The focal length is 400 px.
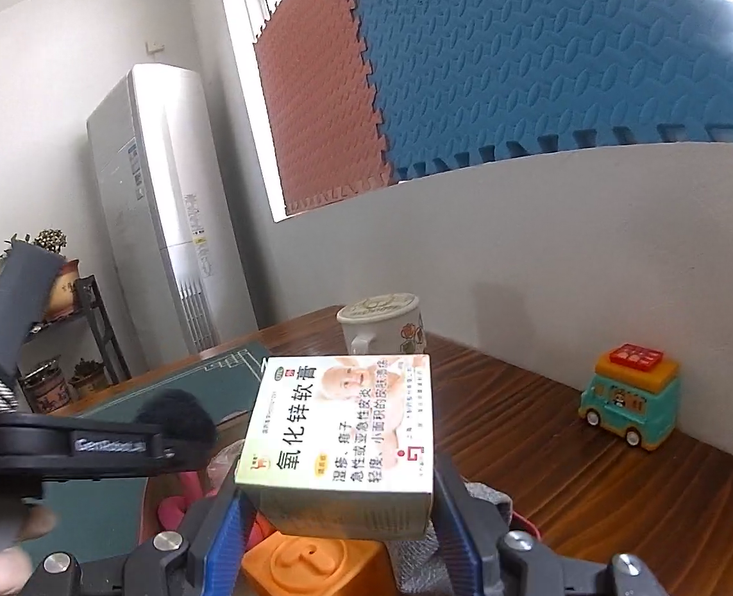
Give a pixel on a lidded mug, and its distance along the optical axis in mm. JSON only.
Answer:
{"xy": [383, 327], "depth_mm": 356}

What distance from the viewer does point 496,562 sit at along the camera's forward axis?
61mm

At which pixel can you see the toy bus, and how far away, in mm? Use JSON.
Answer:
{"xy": [630, 401], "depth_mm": 243}

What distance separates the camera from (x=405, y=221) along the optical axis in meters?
0.56

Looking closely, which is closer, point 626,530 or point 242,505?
point 242,505

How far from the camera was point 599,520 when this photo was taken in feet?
0.61

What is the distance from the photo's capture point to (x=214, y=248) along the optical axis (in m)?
1.37

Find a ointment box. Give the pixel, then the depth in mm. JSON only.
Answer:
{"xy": [344, 439], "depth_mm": 95}

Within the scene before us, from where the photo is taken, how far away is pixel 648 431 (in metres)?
0.23

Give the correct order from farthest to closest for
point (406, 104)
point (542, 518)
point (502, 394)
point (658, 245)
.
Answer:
1. point (406, 104)
2. point (502, 394)
3. point (658, 245)
4. point (542, 518)

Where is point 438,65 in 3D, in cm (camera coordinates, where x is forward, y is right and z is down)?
(44.0, 9.6, -30.3)

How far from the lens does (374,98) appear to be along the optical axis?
587 millimetres

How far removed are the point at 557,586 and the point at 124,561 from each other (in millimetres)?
87

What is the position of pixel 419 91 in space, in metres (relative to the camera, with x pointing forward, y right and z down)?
(0.492, 0.076, -0.290)

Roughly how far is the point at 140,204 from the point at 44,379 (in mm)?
840

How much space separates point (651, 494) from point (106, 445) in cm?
31.0

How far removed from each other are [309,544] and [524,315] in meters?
0.32

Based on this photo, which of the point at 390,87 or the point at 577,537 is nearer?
the point at 577,537

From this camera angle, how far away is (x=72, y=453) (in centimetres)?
9.9

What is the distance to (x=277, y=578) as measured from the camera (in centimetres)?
13.9
